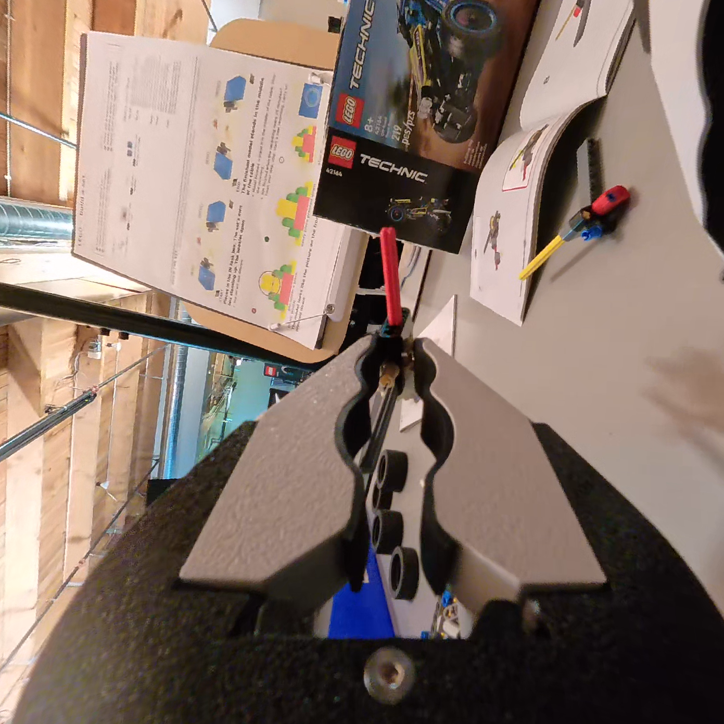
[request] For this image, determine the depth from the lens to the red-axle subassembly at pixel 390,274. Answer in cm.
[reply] 13.0 centimetres
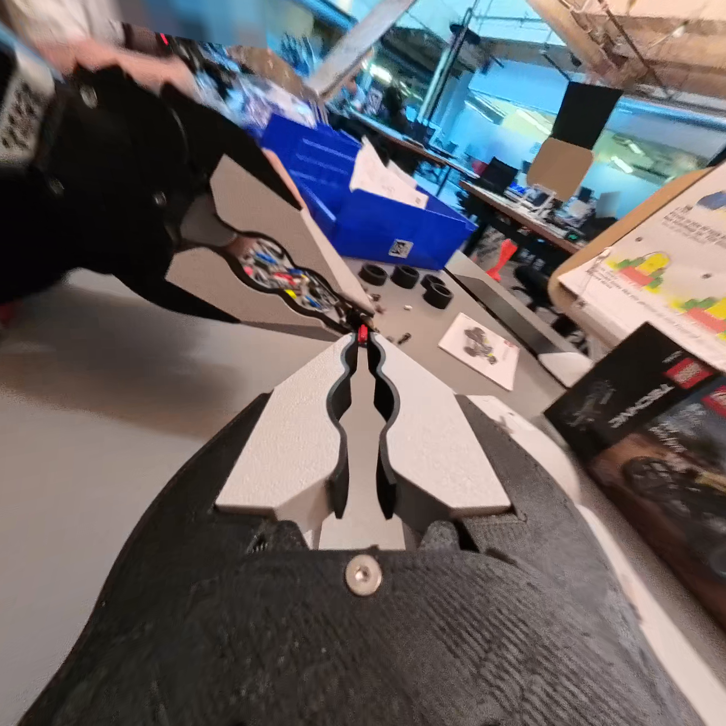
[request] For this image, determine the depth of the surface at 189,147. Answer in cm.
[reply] 13.5 centimetres
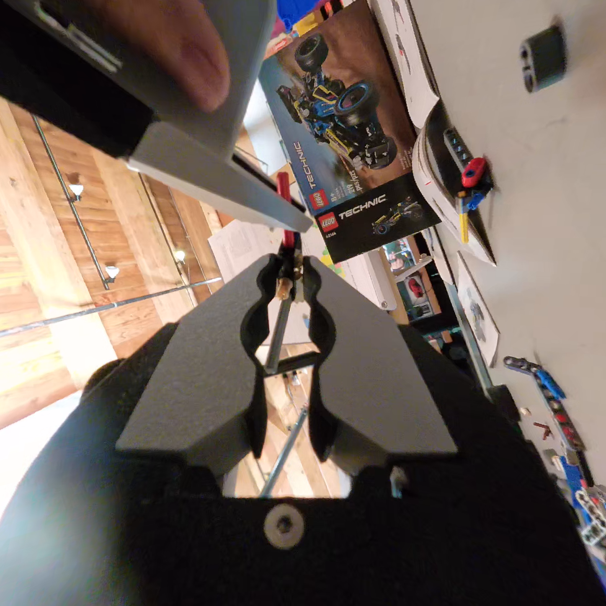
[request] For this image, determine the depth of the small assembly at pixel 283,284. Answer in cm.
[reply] 14.0 centimetres
